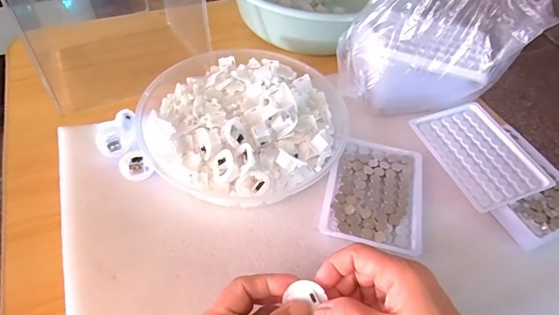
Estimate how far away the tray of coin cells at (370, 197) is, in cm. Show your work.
Edge pixels: (327, 184), (421, 206)
Actual size ≈ 10.2 cm
Apparent size = √((421 − 327)² + (206 − 184)²) = 97 px
Focal length ≈ 370 px
Distance from the camera = focal length × actual size / apparent size = 370 × 10.2 / 97 = 38.9 cm
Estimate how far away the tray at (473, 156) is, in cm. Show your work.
Edge pixels: (409, 121), (554, 184)
Actual size ≈ 17.5 cm
Apparent size = √((554 − 409)² + (184 − 121)²) = 158 px
Distance from the camera = focal length × actual size / apparent size = 370 × 17.5 / 158 = 41.0 cm
